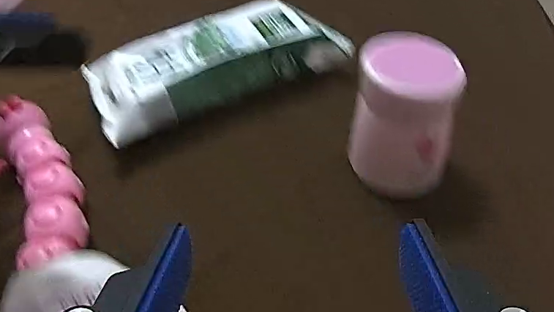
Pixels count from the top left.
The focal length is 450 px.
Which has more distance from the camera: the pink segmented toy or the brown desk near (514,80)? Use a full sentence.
Seen from the camera, of the brown desk and the pink segmented toy the further one is the brown desk.

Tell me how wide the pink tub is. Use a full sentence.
The pink tub is roughly 5.0 cm across.

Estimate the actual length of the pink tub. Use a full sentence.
From one end to the other, the pink tub is roughly 8.5 cm.

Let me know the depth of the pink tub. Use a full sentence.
Seen from the camera, the pink tub lies at a depth of 20.4 cm.

